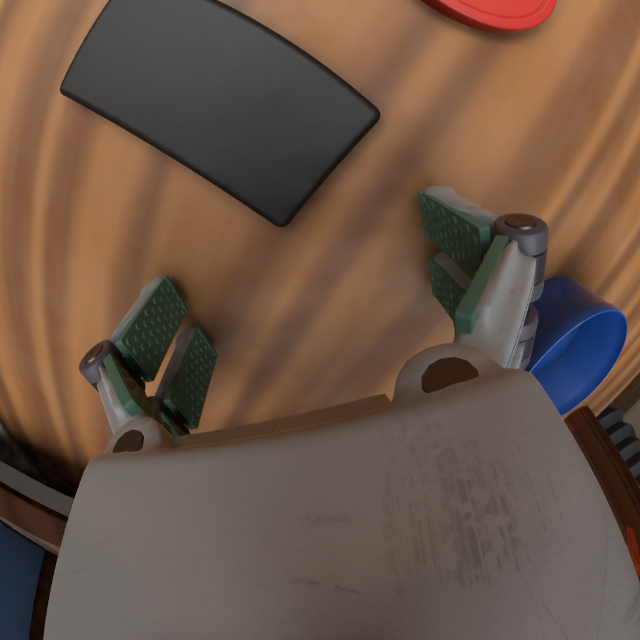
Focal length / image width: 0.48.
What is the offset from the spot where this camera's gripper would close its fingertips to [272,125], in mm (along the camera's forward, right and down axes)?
(-38, -9, -51)

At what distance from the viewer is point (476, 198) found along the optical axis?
4.56 inches

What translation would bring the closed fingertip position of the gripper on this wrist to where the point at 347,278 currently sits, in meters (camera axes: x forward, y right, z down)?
(0.009, 0.019, -0.003)

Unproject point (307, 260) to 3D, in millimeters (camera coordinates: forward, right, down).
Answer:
(130, -5, -26)

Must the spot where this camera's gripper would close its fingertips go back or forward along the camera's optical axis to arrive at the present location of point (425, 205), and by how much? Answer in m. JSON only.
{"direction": "back", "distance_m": 0.022}

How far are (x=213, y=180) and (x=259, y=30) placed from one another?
5.8cm

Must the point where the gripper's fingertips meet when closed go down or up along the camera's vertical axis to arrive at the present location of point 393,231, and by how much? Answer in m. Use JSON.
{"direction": "up", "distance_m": 0.022}

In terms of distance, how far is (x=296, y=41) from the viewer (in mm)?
77

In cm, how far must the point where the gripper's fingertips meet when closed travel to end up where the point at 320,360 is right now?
5.3

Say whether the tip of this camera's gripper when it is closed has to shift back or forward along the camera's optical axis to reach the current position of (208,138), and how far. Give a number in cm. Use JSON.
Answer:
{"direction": "back", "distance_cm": 3.8}

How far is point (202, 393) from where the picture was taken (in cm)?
12.6

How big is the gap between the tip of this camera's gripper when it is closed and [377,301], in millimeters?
39

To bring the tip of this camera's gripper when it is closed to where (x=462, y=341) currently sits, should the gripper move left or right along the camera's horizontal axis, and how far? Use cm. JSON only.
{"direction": "right", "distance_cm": 3.2}

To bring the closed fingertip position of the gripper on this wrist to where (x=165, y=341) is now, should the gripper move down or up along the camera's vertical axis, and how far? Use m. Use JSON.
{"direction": "down", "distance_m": 0.024}

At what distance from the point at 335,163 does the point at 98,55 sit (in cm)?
10.5

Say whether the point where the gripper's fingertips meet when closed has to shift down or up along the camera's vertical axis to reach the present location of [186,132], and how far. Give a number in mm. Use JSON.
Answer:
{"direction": "up", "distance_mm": 51}

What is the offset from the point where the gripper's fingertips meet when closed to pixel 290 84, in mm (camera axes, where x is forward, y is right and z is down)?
(-47, -3, -63)

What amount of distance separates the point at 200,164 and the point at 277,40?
0.172 ft

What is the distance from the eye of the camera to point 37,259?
0.113 metres

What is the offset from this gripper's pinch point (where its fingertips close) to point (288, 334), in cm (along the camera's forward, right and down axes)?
(2.5, -0.9, 2.2)
